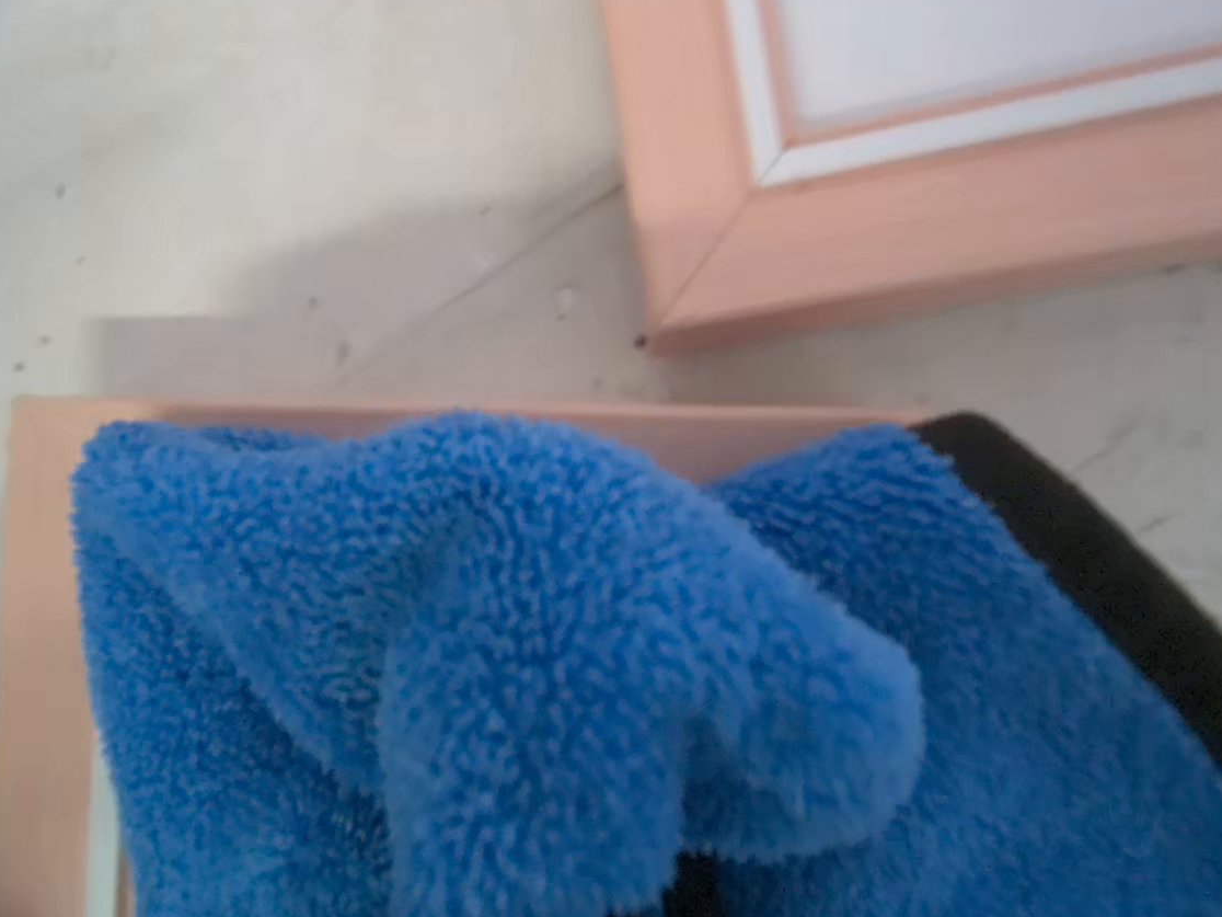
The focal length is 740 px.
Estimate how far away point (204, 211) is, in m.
0.139
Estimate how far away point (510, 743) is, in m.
0.073
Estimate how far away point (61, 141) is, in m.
0.145
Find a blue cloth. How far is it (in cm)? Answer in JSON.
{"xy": [474, 665], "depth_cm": 7.5}
